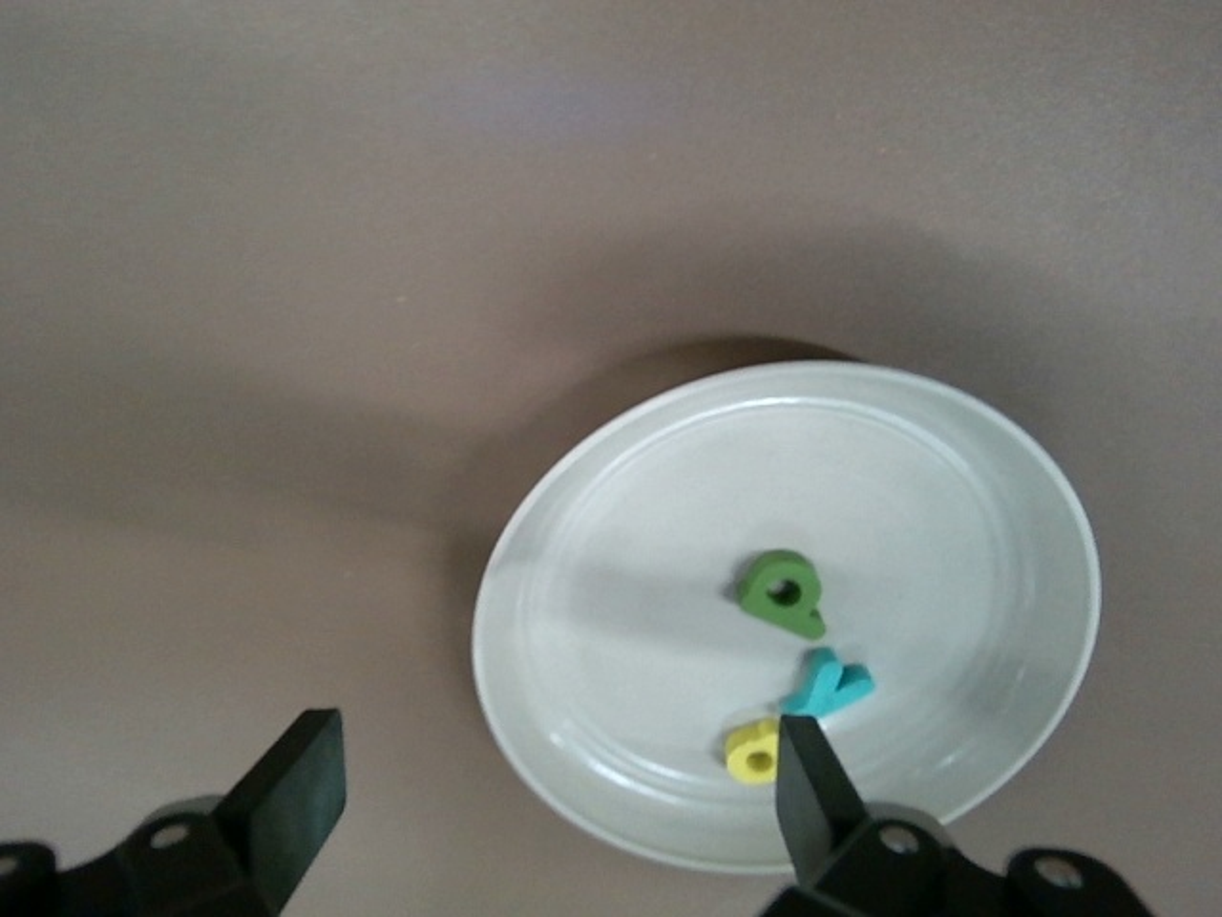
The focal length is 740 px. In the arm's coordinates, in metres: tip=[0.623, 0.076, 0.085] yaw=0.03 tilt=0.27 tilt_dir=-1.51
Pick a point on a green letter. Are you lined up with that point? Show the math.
Green letter: at (785, 593)
Where the gripper would land: (576, 554)
Gap right in the image: about 0.069 m
Gap up in the image: about -0.018 m
Image right, in the arm's axes = (cos(yaw), sin(yaw)) = (cos(0.03), sin(0.03)) = (1.000, 0.030)
Image up, in the arm's axes = (-sin(yaw), cos(yaw)) = (-0.030, 1.000)
Move = gap right * image right + gap up * image up = 0.069 * (1.000, 0.030) + (-0.018) * (-0.030, 1.000) = (0.070, -0.016) m
Goal = tip + move = (0.623, 0.076) + (0.070, -0.016) = (0.693, 0.060) m
Distance to move = sqrt(0.070^2 + (-0.016)^2) = 0.072 m
Lined up (within 0.02 m)? 0.072 >= 0.02, so no
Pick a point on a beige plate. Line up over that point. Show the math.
Beige plate: at (631, 574)
Where the gripper would land: (576, 554)
Gap right in the image: about 0.018 m
Gap up in the image: about -0.011 m
Image right, in the arm's axes = (cos(yaw), sin(yaw)) = (cos(0.03), sin(0.03)) = (1.000, 0.030)
Image up, in the arm's axes = (-sin(yaw), cos(yaw)) = (-0.030, 1.000)
Move = gap right * image right + gap up * image up = 0.018 * (1.000, 0.030) + (-0.011) * (-0.030, 1.000) = (0.018, -0.010) m
Goal = tip + move = (0.623, 0.076) + (0.018, -0.010) = (0.641, 0.066) m
Distance to move = sqrt(0.018^2 + (-0.010)^2) = 0.021 m
Lined up before the move (within 0.02 m)? 0.021 >= 0.02, so no
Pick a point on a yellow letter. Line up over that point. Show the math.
Yellow letter: at (753, 751)
Where the gripper would land: (576, 554)
Gap right in the image: about 0.063 m
Gap up in the image: about -0.090 m
Image right, in the arm's axes = (cos(yaw), sin(yaw)) = (cos(0.03), sin(0.03)) = (1.000, 0.030)
Image up, in the arm's axes = (-sin(yaw), cos(yaw)) = (-0.030, 1.000)
Move = gap right * image right + gap up * image up = 0.063 * (1.000, 0.030) + (-0.090) * (-0.030, 1.000) = (0.066, -0.088) m
Goal = tip + move = (0.623, 0.076) + (0.066, -0.088) = (0.689, -0.012) m
Distance to move = sqrt(0.066^2 + (-0.088)^2) = 0.110 m
Lined up before the move (within 0.02 m)? 0.110 >= 0.02, so no
